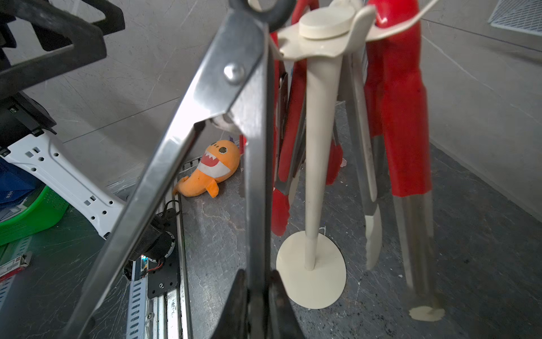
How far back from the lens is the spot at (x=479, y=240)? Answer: Roughly 36.8 centimetres
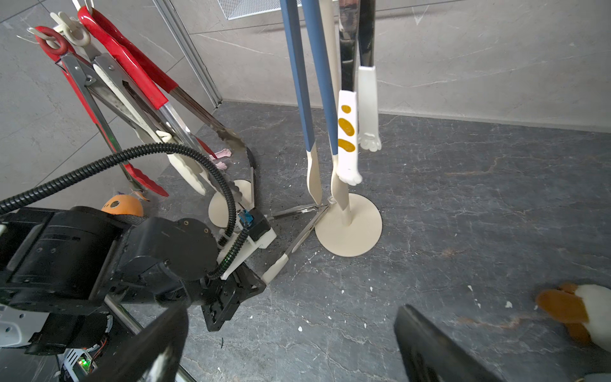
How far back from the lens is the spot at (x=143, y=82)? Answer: Roughly 27.7 centimetres
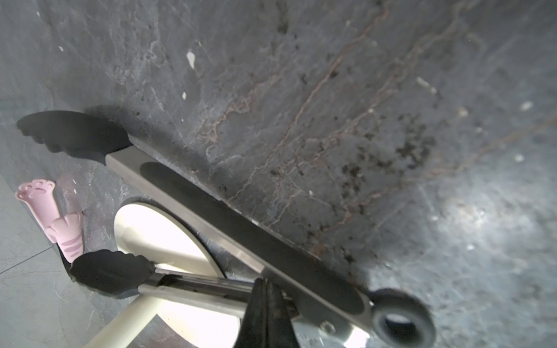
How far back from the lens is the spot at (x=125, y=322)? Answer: Roughly 13.1 centimetres
